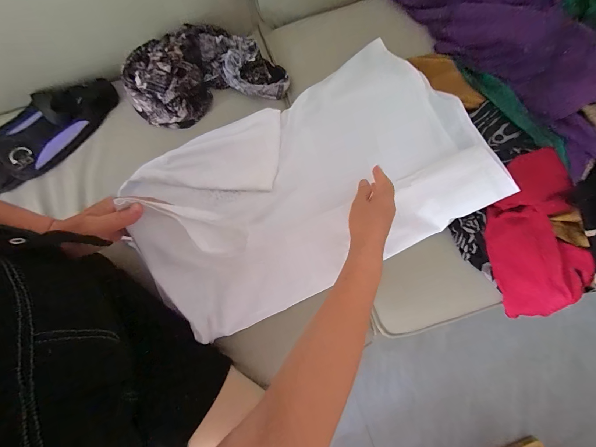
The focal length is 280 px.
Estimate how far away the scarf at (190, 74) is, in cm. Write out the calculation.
Edge pixels: (135, 111), (279, 65)
Physical size ≈ 28.6 cm
Apparent size = √((279 − 135)² + (111 − 65)²) = 151 px
Distance = focal length × physical size / apparent size = 280 × 28.6 / 151 = 53.0 cm
